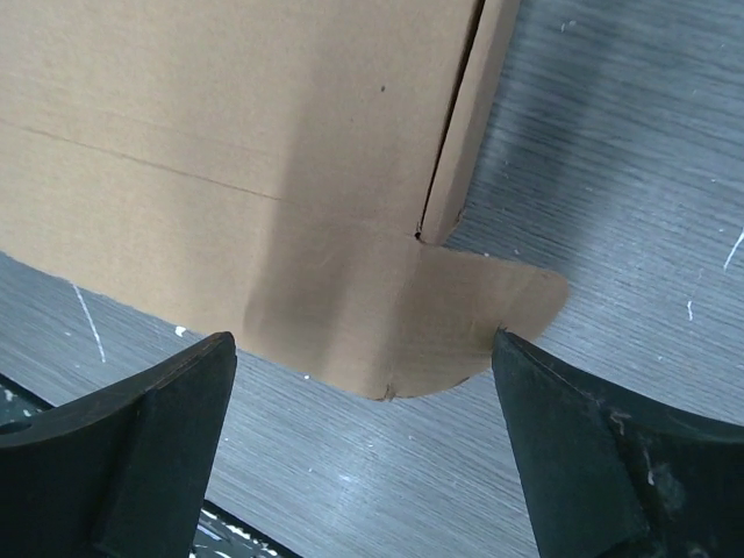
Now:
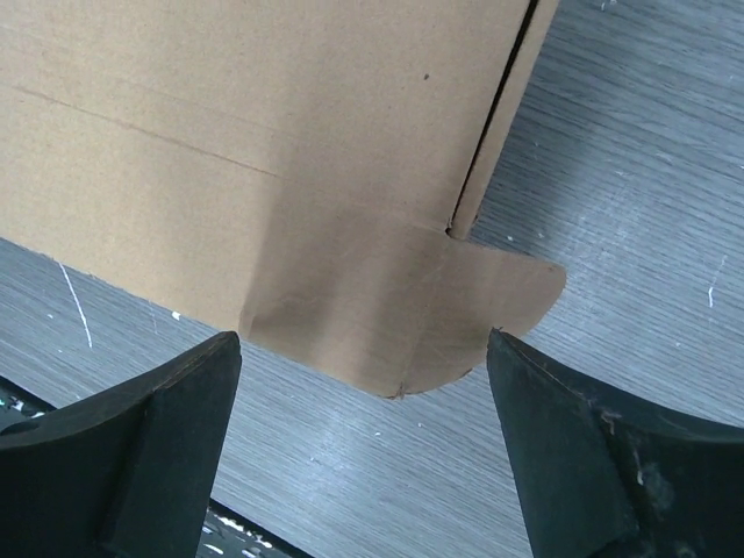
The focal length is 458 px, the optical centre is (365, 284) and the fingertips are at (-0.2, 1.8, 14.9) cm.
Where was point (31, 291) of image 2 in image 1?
[50, 310]
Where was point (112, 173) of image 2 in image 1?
[111, 200]
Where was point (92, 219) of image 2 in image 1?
[98, 243]
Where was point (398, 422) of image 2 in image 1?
[388, 435]
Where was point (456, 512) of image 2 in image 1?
[450, 524]
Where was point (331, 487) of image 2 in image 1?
[330, 498]
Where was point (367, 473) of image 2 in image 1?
[363, 485]
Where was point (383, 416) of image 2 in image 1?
[374, 429]
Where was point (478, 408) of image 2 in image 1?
[465, 421]
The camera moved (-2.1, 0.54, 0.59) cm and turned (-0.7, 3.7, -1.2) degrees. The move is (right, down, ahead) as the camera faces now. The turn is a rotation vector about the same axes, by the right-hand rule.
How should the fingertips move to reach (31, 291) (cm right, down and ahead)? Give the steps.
Same point in image 1: (50, 310)
Lens distortion: small
Without the rotation = (50, 310) rotated by (0.7, -3.7, 1.2) degrees = (4, 298)
Shift in x = 4 - 31 = -27 px
Pixels from centre = 4 - 365 = -361 px
Depth = (focal length * move right - pixels from centre * move ahead) / shift = (458 * (-2.1) - (-361) * 0.59) / (-27) = (-961.8 - (-212.99)) / (-27) = -748.81 / (-27) = 27.7 cm
Right of the camera ≈ -20.5 cm
Down from the camera ≈ 0.4 cm
Offset = (right, down, depth) - fingertips = (-20.5, 0.4, 27.7) - (-0.2, 1.8, 14.9) = (-20.3, -1.4, 12.8) cm
Between the fingers? no
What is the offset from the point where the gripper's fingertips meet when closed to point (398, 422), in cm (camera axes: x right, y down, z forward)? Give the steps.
Same point in image 1: (388, 435)
Lens distortion: small
Without the rotation = (388, 435) rotated by (0.7, -3.7, 1.2) degrees = (355, 429)
Shift in x = 355 - 398 = -43 px
Pixels from centre = 355 - 365 = -10 px
Depth = (focal length * move right - pixels from centre * move ahead) / shift = (458 * (-2.1) - (-10) * 0.59) / (-43) = (-961.8 - (-5.9)) / (-43) = -955.9 / (-43) = 22.2 cm
Right of the camera = (x - centre x) * depth / focal length = (398 - 365) * 22.2 / 458 = 1.6 cm
Down from the camera = (y - centre y) * depth / focal length = (422 - 284) * 22.2 / 458 = 6.7 cm
Offset = (right, down, depth) - fingertips = (1.6, 6.7, 22.2) - (-0.2, 1.8, 14.9) = (1.8, 4.9, 7.3) cm
Between the fingers? no
